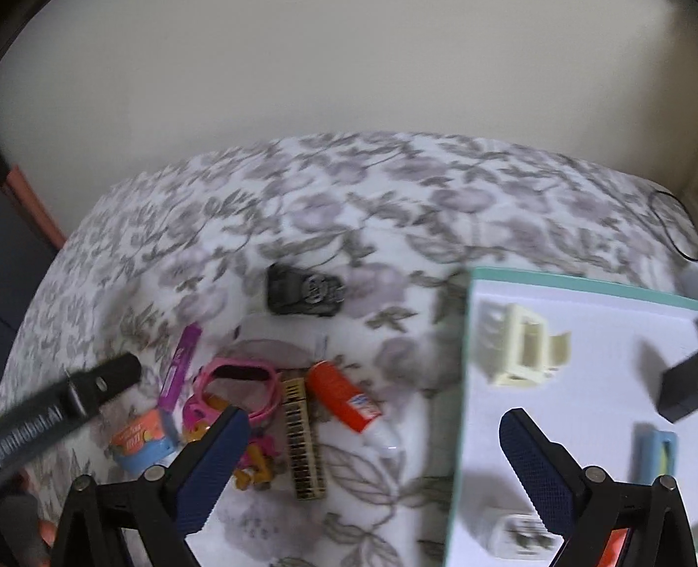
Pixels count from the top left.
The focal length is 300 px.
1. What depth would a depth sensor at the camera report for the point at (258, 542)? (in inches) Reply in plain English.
Somewhere near 5.7 in.
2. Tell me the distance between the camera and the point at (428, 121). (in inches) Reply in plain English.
15.9 in, roughly.
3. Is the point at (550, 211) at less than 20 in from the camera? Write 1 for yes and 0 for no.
1
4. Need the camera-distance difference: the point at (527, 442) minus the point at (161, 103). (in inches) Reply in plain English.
Estimated -15.3 in.
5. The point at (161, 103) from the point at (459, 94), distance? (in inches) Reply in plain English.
About 22.3 in apart.
